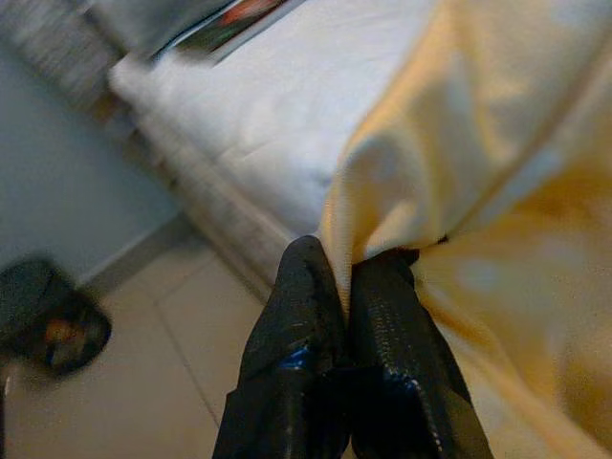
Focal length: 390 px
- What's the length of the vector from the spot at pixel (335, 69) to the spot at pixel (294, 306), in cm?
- ~42.3 centimetres.
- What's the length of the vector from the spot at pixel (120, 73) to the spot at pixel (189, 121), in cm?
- ~35.6 centimetres.
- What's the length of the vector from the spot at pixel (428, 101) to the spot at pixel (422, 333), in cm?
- ~4.3 centimetres.
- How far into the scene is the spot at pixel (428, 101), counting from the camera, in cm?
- ~7.4 centimetres.
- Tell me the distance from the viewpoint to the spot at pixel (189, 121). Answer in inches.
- ~22.6 inches.
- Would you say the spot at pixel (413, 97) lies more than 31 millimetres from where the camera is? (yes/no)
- Yes.
